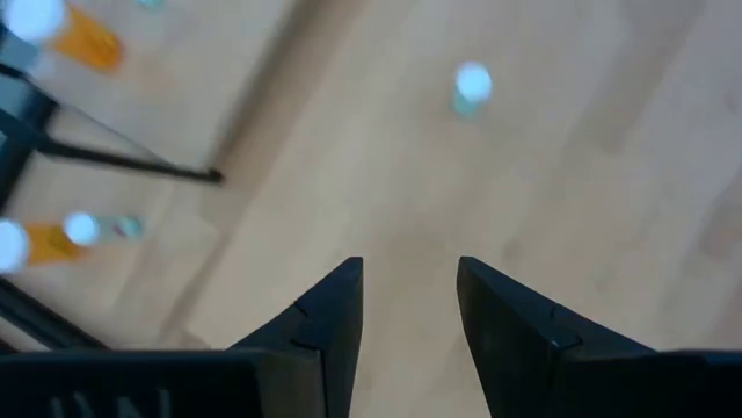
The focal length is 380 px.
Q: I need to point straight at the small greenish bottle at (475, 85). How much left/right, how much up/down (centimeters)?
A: right: 7.1; up: 4.9
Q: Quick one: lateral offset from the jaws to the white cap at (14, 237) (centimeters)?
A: left: 32.7
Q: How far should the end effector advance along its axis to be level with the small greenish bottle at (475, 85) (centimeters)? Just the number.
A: 22.1
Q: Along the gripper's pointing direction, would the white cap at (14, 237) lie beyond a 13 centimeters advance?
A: Yes
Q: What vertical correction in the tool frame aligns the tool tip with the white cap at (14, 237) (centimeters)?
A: down: 7.6
